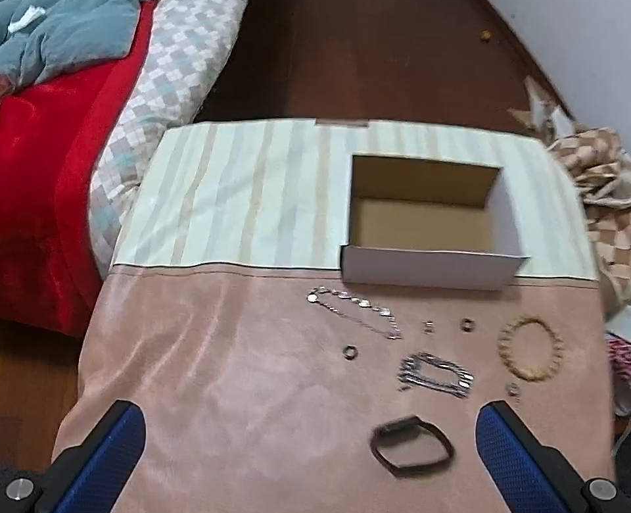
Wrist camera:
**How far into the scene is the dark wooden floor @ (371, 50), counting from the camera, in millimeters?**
approx. 1441 millimeters

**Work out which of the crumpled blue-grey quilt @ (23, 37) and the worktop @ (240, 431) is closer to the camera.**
the worktop

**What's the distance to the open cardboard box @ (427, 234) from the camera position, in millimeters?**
approx. 438 millimeters

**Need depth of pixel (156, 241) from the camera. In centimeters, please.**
approx. 44.4 centimeters

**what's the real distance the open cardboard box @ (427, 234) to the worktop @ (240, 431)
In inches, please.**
approx. 11.2 inches

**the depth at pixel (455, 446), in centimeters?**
approx. 31.8 centimeters

